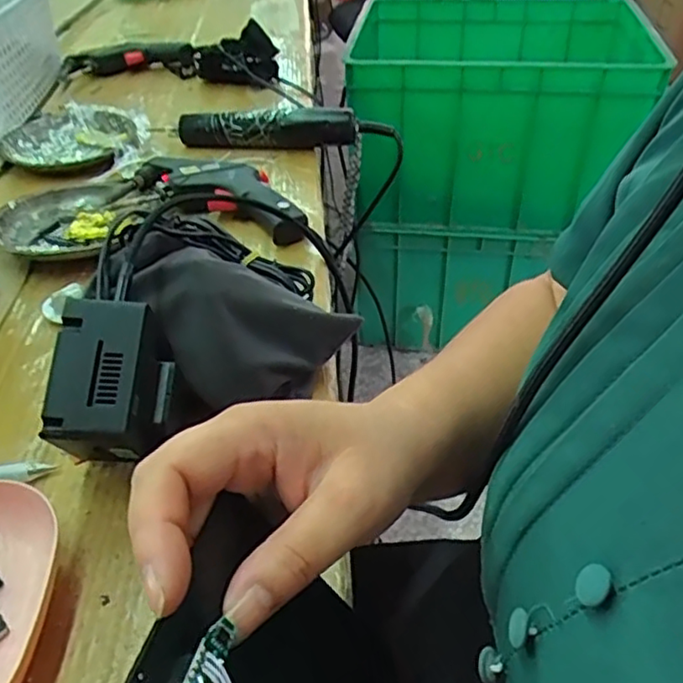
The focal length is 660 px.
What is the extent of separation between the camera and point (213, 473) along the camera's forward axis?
221 millimetres

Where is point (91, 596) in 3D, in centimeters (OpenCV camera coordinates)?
(-12.9, 13.1, 33.7)

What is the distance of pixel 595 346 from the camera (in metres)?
0.23

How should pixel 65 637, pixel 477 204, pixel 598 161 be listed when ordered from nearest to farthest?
pixel 65 637
pixel 598 161
pixel 477 204

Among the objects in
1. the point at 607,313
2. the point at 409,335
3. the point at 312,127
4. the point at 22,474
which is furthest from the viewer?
the point at 409,335

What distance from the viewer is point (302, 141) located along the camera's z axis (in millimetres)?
738

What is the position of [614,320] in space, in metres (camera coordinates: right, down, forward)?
(0.096, -0.007, 0.230)

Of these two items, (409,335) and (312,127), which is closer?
(312,127)

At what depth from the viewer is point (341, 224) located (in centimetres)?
80.0

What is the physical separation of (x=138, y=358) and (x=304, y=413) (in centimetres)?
14.4

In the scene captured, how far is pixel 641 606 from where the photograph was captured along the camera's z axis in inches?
7.07

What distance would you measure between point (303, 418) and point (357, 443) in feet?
0.07

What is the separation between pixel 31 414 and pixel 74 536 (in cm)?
11.5

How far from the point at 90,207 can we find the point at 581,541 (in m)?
0.60

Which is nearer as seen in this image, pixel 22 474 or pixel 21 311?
pixel 22 474

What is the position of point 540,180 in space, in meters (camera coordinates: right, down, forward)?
(0.393, -0.317, 1.292)

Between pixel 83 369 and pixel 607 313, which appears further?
pixel 83 369

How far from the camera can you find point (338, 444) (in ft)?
0.79

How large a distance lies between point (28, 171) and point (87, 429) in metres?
0.53

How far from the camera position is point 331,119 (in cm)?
71.3

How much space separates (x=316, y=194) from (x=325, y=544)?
50.4cm

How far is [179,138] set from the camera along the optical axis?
77.4cm

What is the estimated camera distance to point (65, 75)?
99.1 centimetres
